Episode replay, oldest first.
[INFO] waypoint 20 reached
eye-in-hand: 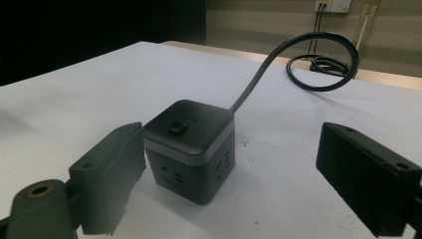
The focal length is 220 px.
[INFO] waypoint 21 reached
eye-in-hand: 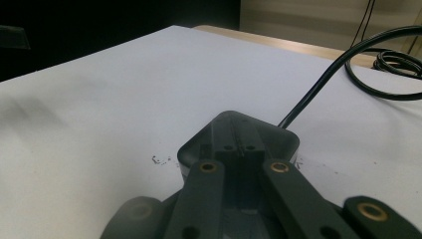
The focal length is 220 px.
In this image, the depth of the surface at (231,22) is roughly 1.223m.
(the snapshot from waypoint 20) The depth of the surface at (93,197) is 0.063m.
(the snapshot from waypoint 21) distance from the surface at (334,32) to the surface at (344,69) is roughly 1.113m
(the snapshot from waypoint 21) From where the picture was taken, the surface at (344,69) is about 0.306m away.
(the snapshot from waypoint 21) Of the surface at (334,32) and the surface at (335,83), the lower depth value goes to the surface at (335,83).
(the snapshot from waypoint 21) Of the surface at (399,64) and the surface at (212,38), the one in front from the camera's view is the surface at (399,64).
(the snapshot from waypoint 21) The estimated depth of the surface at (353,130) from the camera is 0.210m.
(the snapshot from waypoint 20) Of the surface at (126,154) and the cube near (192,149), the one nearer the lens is the surface at (126,154).
